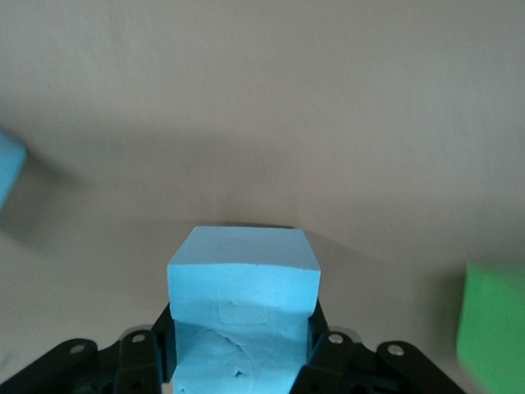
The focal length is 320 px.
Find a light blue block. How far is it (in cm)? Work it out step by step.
Pixel: (243, 283)
Endpoints: (171, 310), (312, 310)
Apparent span = 312 - 171 = 141 px
True span ≈ 5.5 cm
Distance from the camera = focal length × true span / apparent span = 320 × 5.5 / 141 = 12.5 cm
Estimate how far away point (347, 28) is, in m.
0.166
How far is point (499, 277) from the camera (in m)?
0.180
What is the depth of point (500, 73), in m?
0.165
